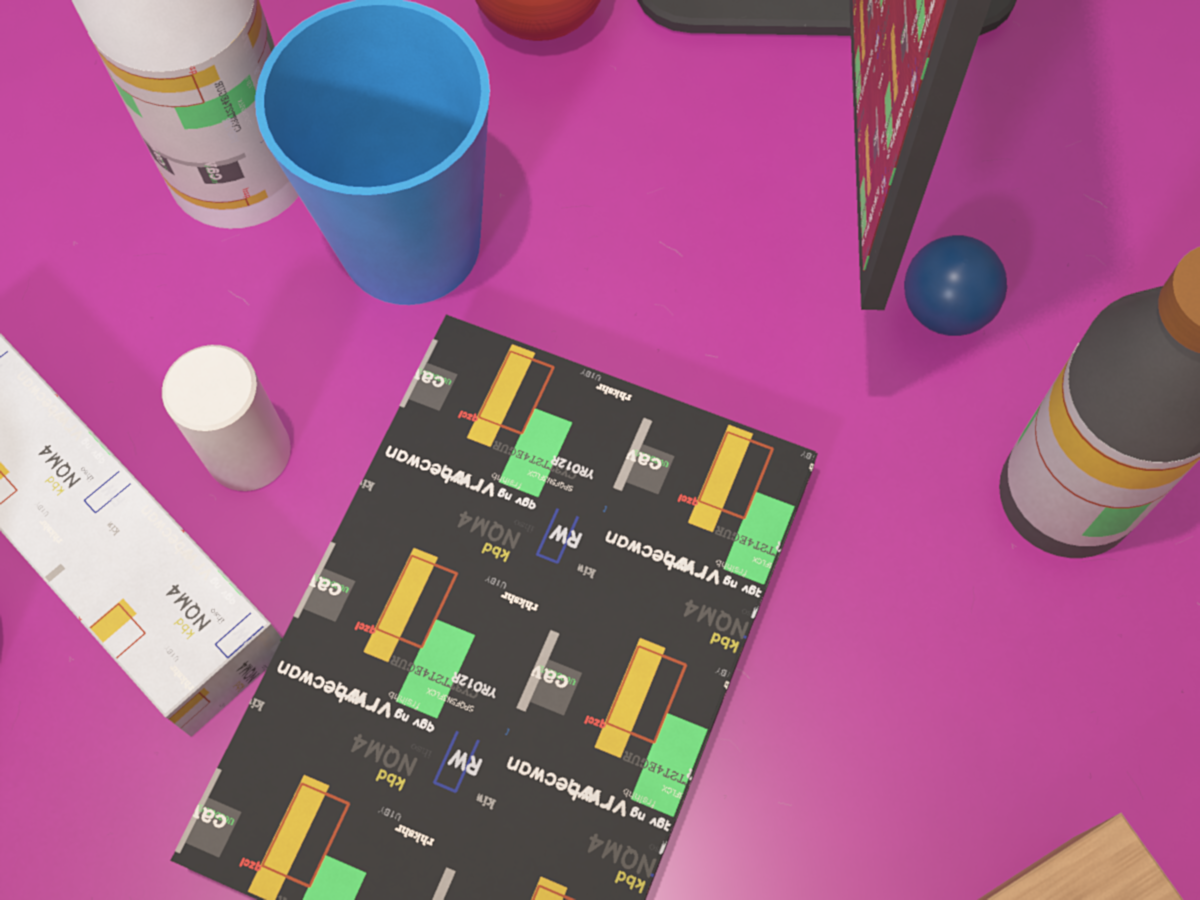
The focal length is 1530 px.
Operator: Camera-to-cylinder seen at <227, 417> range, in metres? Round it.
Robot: 0.54 m
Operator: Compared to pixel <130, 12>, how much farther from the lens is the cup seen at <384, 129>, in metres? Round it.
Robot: 0.09 m
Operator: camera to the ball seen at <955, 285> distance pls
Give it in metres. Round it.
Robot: 0.58 m
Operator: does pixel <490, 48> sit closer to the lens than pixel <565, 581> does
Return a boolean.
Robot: false
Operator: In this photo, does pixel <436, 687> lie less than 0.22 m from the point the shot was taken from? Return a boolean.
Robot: false
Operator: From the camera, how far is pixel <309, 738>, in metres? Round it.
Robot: 0.54 m
